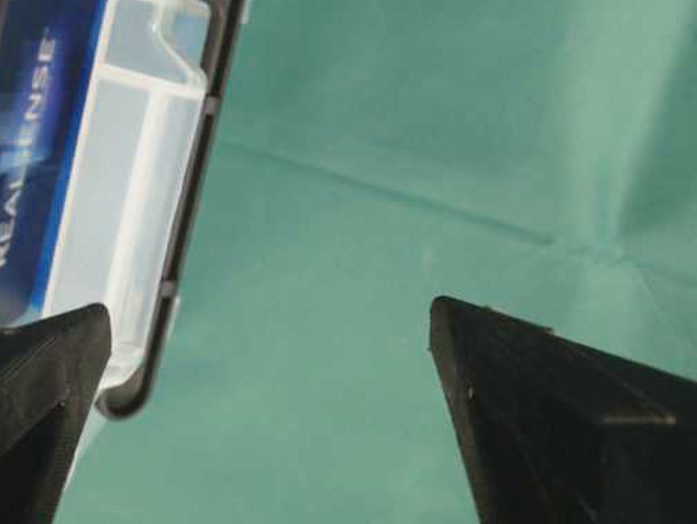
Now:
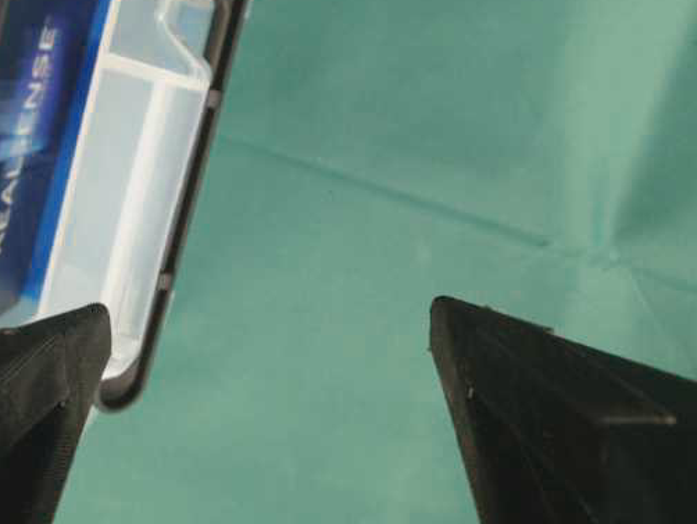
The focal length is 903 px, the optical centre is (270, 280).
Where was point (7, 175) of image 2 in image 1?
[10, 186]
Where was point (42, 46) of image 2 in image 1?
[41, 57]
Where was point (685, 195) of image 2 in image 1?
[688, 190]
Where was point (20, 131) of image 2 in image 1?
[21, 142]
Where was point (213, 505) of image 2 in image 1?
[223, 509]
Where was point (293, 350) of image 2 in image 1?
[299, 354]
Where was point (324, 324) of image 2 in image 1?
[329, 327]
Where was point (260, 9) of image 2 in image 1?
[259, 14]
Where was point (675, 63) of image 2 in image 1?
[676, 58]
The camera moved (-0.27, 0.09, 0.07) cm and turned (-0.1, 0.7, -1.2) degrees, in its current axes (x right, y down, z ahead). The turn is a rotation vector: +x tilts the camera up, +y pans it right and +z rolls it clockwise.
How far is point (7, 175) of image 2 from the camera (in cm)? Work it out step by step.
Same point in image 1: (10, 186)
Lens distortion: small
With the camera's turn undone = (10, 186) rotated by (0.1, -0.7, 1.2) degrees = (0, 179)
Shift in x = 0 - 7 = -7 px, too small to triangulate
Estimated depth ~ 30.4 cm
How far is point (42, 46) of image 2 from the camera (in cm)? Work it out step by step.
Same point in image 1: (41, 57)
Lens distortion: small
With the camera's turn undone = (41, 57) rotated by (0.1, -0.7, 1.2) degrees = (34, 50)
Shift in x = 34 - 42 = -8 px, too small to triangulate
Estimated depth ~ 29.3 cm
